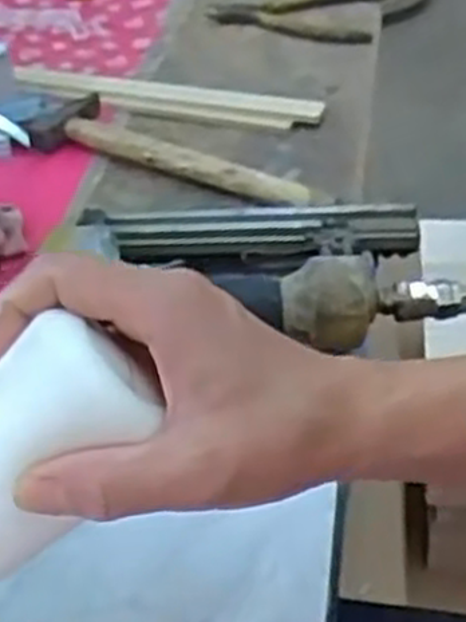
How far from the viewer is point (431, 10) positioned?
252.2 centimetres

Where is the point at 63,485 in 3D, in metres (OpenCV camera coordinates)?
(-0.055, 0.056, 0.314)

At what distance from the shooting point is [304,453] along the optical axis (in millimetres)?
332

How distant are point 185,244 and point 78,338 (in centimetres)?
31.0

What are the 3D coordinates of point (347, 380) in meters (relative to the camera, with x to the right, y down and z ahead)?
(0.039, 0.024, 0.342)

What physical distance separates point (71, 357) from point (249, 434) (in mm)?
64

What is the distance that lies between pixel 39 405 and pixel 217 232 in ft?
1.08

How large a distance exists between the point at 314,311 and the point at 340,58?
382 mm

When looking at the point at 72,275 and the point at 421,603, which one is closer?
the point at 72,275

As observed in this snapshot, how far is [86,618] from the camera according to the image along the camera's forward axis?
0.43m

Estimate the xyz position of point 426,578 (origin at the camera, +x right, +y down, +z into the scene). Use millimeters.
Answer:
(149, 205, 758)

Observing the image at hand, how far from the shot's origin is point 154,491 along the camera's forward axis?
0.31 m

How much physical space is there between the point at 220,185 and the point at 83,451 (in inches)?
16.27

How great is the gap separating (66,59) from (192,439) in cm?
64.2

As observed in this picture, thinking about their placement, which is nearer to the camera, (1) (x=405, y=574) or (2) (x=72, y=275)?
(2) (x=72, y=275)

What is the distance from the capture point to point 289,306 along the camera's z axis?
548 millimetres

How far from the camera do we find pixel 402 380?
13.70 inches

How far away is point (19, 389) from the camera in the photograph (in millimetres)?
326

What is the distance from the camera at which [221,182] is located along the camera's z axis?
0.71 m

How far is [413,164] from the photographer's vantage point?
6.485ft
